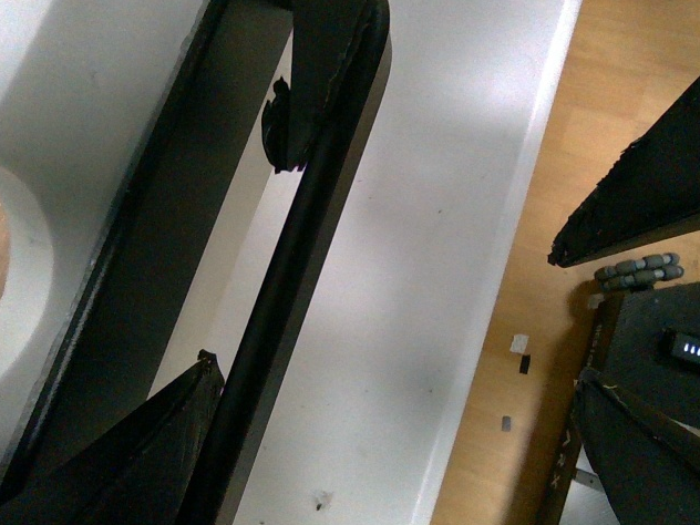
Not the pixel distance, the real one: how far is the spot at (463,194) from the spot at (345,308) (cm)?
The actual distance between the spot at (463,194) and the spot at (345,308) is close to 9.3 cm.
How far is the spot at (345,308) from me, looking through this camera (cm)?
The distance from the camera to the spot at (345,308) is 24.7 cm.
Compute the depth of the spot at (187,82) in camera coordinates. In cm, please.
The camera sees the spot at (187,82) at a depth of 8.9 cm.
